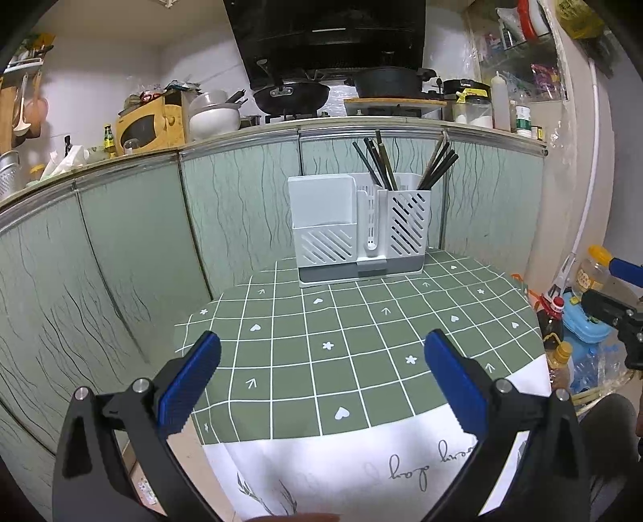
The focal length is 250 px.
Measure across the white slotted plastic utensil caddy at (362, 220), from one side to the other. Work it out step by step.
Physical size ≈ 19.3 cm
Opposite edges: (358, 173), (367, 276)
Size in the image = √((367 − 358)² + (276 − 173)²) = 103 px
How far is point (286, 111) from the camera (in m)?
0.858
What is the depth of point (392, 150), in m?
0.663
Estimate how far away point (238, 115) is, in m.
0.730
